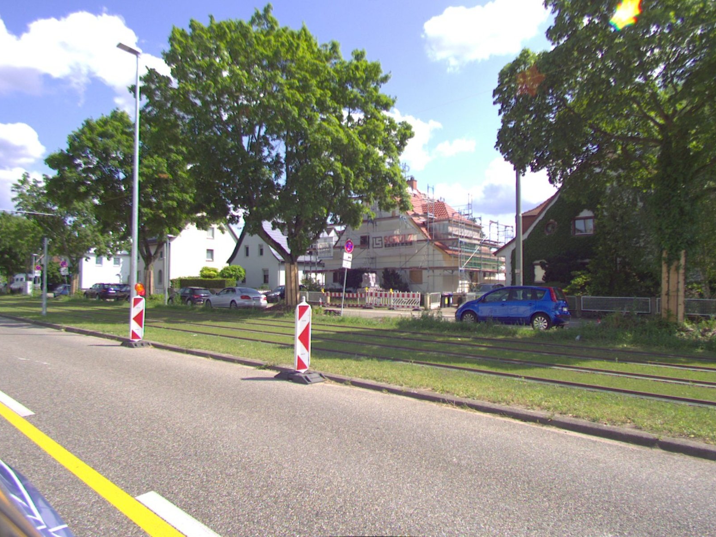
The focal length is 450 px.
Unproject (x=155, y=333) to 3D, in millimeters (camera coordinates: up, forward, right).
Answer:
(-1895, 13616, -6042)

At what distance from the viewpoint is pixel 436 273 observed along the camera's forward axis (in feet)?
109

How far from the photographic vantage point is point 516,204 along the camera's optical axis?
74.7ft

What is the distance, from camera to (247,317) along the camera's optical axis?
2157 cm

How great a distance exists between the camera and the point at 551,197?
30985 millimetres

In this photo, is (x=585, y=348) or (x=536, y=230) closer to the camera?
(x=585, y=348)

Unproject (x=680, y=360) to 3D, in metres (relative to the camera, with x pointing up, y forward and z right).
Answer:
(-1.83, 8.86, 6.60)

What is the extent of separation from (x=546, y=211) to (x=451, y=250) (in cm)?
791

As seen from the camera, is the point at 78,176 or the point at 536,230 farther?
the point at 78,176

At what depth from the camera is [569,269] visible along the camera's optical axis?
25470mm

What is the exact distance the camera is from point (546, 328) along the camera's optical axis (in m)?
12.7

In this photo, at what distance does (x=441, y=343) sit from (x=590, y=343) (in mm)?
3957

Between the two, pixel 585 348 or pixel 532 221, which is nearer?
pixel 585 348

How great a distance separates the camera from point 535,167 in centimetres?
1487

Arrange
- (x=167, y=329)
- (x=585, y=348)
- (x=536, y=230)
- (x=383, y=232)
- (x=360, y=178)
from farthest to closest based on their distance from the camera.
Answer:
(x=383, y=232) → (x=536, y=230) → (x=360, y=178) → (x=167, y=329) → (x=585, y=348)

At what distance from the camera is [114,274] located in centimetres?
8074

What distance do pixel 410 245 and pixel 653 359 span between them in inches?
989

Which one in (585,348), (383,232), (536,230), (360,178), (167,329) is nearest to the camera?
(585,348)

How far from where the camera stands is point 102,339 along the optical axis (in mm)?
12999

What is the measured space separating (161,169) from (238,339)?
76.3 feet

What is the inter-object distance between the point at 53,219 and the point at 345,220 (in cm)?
3205

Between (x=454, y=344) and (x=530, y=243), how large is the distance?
19.2m

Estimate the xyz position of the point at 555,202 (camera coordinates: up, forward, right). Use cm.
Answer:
(402, 2746, 1240)
